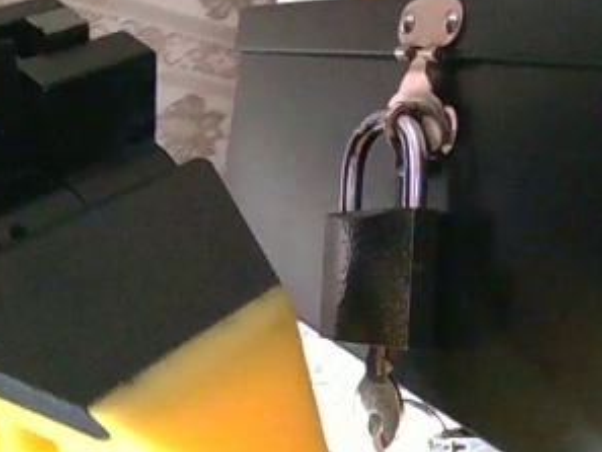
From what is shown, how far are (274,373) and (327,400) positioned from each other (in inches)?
17.29

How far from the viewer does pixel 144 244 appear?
0.393 ft

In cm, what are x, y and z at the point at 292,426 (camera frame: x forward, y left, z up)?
(11.1, 0.1, -2.8)

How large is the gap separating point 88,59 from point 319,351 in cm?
42.9

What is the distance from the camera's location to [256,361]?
0.360 ft

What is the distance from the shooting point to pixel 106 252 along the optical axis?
0.385ft

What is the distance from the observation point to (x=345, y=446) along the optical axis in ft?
1.676

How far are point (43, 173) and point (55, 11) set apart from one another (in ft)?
0.098

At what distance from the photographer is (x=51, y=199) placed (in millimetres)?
136

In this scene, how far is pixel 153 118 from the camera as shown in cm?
15.6

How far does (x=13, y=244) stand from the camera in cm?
12.8

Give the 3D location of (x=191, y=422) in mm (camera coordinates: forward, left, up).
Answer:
(104, 14, -25)

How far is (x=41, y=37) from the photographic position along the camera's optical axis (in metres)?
0.144

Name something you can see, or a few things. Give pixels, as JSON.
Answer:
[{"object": "key", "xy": [382, 418]}, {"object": "dark padlock", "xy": [382, 270]}, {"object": "silver hasp", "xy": [428, 29]}]
